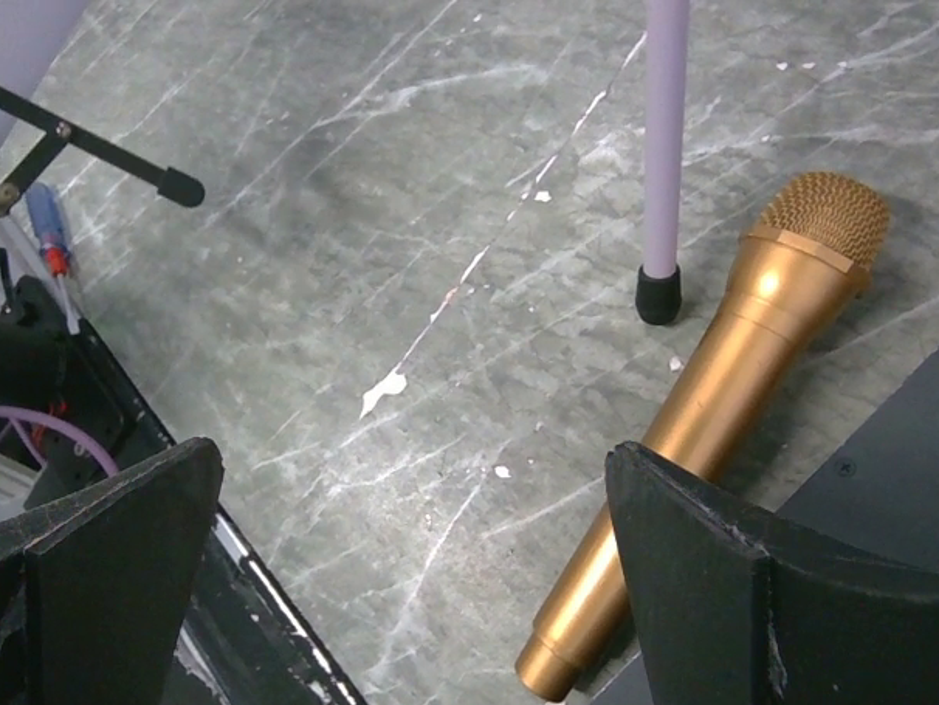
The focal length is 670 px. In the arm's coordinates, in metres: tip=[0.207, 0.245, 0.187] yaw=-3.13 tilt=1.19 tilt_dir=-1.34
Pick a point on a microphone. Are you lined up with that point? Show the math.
Microphone: at (811, 244)
Spot straight below the gripper: (620, 503)
Error right in the image ~ 0.087 m
Error up in the image ~ 0.086 m
Image right, in the arm's axes = (cos(yaw), sin(yaw)) = (cos(-3.13), sin(-3.13)) = (-1.000, -0.012)
Image up, in the arm's axes = (-sin(yaw), cos(yaw)) = (0.012, -1.000)
Move = error right * image right + error up * image up = 0.087 * (-1.000, -0.012) + 0.086 * (0.012, -1.000) = (-0.086, -0.087) m
Target = tip + move = (0.207, 0.245) + (-0.086, -0.087) = (0.121, 0.158) m
Distance to move = sqrt((-0.086)**2 + (-0.087)**2) = 0.122 m
Lined up (within 0.02 m)? 0.122 >= 0.02, so no
